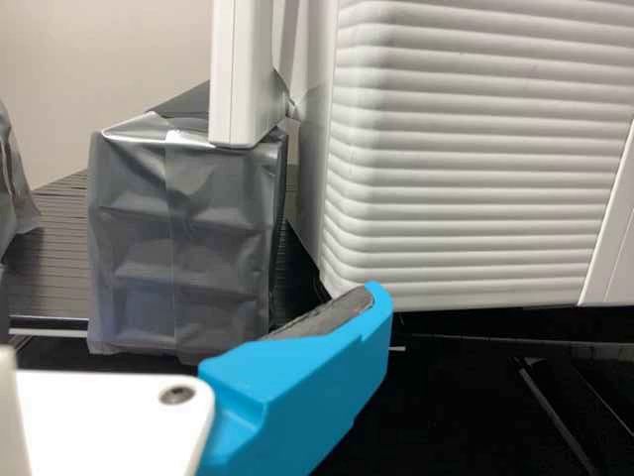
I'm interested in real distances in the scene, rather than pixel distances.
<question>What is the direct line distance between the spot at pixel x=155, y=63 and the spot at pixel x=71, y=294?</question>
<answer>approximately 719 millimeters</answer>
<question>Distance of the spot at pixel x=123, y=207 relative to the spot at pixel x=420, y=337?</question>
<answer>approximately 183 millimeters</answer>
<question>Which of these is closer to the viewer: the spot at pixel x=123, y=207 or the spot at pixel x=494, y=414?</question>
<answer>the spot at pixel x=123, y=207</answer>
